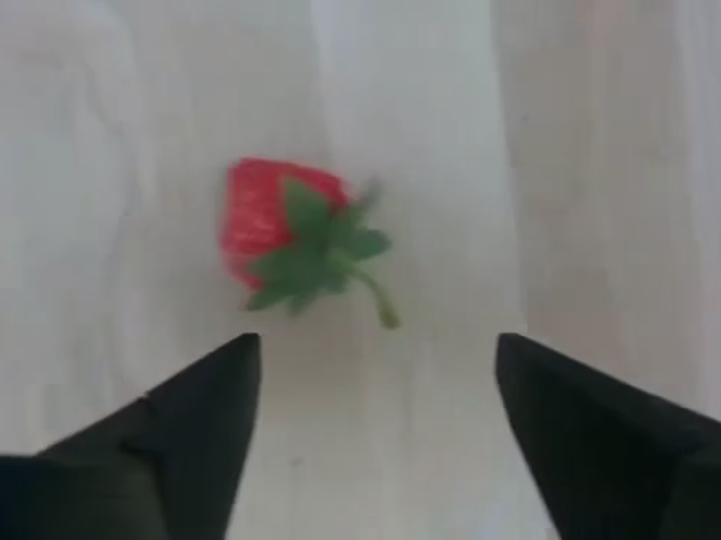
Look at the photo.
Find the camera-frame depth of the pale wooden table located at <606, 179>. roughly 13.4 centimetres
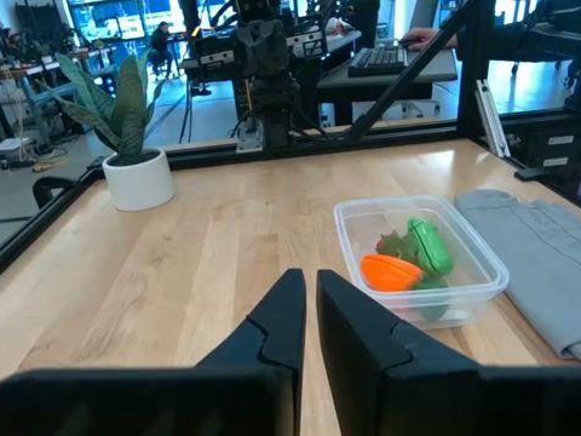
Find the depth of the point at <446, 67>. roughly 100.0 centimetres
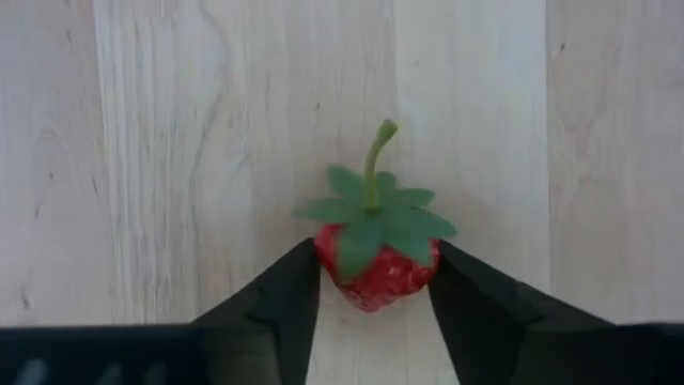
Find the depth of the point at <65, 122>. roughly 11.0 centimetres
